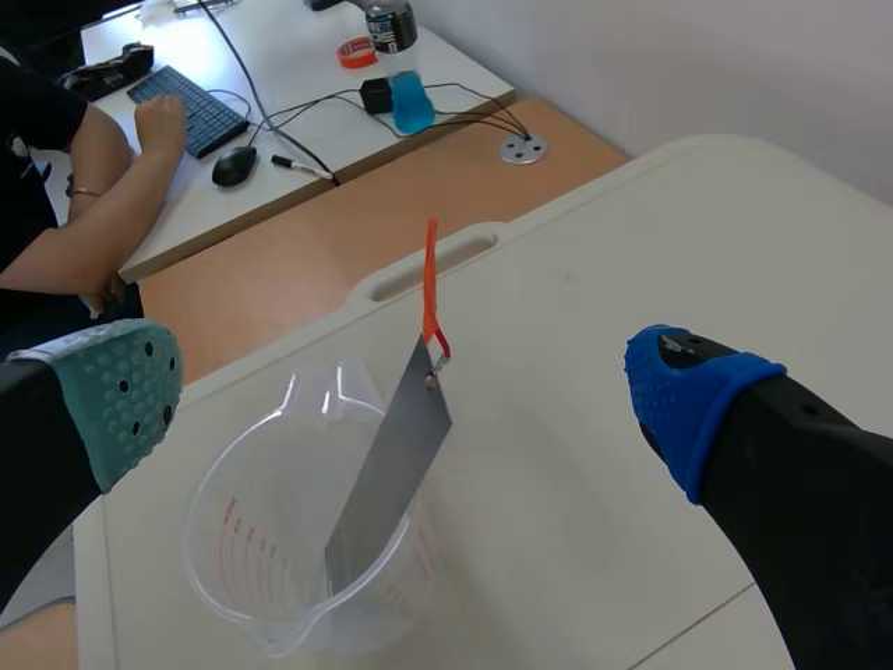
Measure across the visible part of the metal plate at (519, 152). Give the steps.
Real span ≈ 7.2 cm
Edges: (500, 149), (547, 149)
Apparent span = 547 − 500 = 47 px
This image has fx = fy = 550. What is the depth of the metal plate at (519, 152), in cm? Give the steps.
Depth = focal length × real span ÷ apparent span = 550 × 7.2 ÷ 47 = 84.3 cm
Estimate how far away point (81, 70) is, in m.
1.193
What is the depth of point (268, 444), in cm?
24.1
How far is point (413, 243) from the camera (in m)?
0.749
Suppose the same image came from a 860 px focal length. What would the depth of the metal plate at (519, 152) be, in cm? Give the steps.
Depth = focal length × real span ÷ apparent span = 860 × 7.2 ÷ 47 = 131.7 cm
